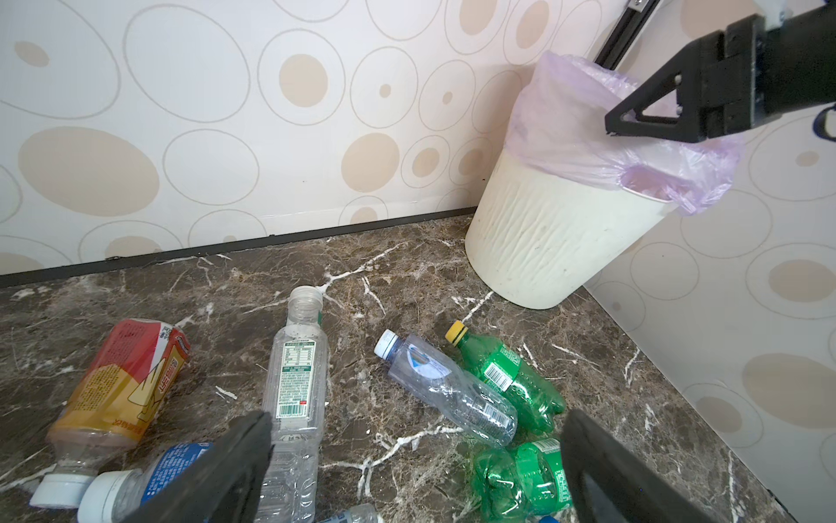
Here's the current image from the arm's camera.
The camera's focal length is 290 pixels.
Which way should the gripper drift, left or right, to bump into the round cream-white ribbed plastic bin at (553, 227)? right
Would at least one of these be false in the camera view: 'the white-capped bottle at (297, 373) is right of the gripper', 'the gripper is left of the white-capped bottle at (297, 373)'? yes
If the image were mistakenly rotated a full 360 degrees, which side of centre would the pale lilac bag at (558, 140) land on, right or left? right
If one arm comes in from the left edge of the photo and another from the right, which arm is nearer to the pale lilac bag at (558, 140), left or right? right
